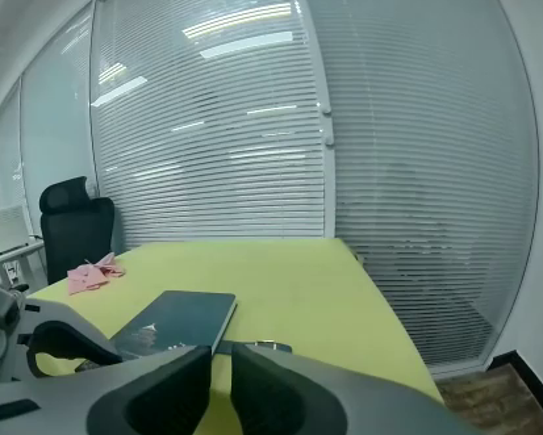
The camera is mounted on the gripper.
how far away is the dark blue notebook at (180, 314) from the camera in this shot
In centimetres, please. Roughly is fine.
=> 24 cm.
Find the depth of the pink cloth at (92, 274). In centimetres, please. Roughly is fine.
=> 36 cm.
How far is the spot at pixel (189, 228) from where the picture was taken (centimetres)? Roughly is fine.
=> 75 cm.
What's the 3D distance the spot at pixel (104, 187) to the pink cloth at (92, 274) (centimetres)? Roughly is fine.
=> 63 cm.
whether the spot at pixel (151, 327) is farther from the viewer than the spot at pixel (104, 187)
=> Nope.
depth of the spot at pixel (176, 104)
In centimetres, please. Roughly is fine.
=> 69 cm.
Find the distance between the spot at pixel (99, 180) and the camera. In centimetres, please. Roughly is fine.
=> 77 cm.
